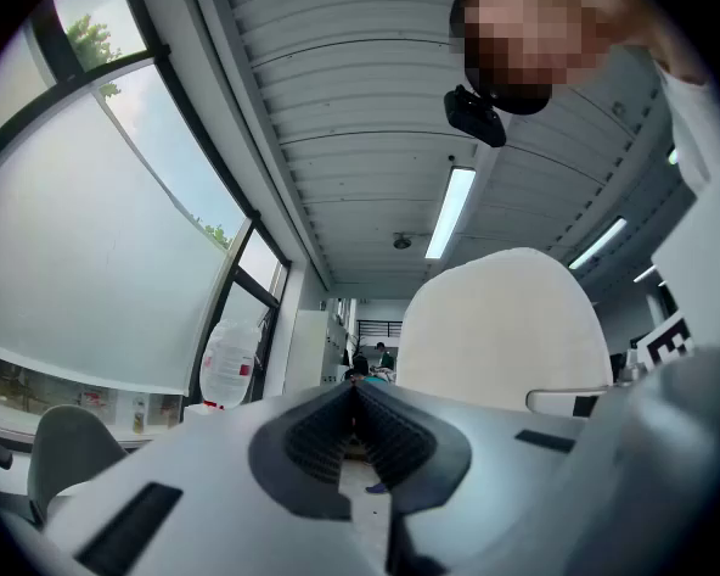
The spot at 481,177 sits 1.29 metres from the camera.
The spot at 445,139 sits 1.22 metres from the camera.
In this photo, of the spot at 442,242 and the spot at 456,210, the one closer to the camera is the spot at 456,210.
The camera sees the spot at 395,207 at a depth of 1.95 metres.
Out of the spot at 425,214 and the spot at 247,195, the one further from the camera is the spot at 425,214.
